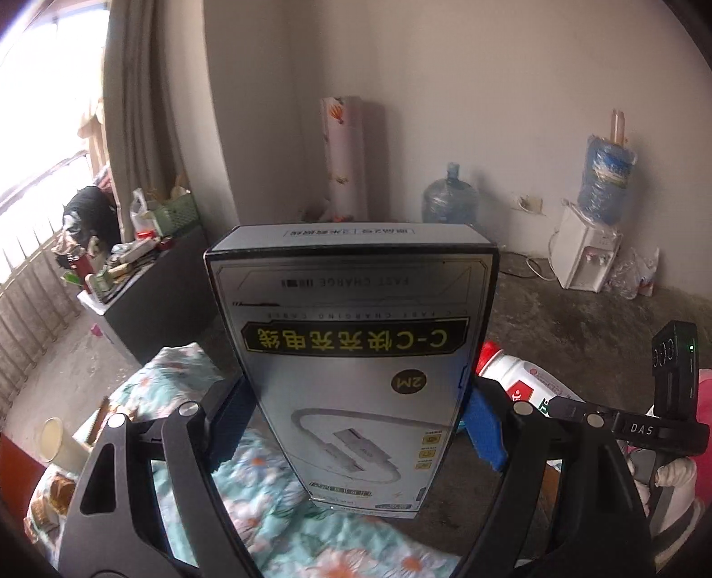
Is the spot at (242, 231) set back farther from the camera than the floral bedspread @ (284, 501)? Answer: No
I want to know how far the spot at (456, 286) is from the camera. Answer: Roughly 73 mm
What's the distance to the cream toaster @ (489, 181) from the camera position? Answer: I'd need a view that shows the cream toaster, and this one doesn't.
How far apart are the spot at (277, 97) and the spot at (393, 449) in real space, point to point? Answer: Roughly 1470 mm
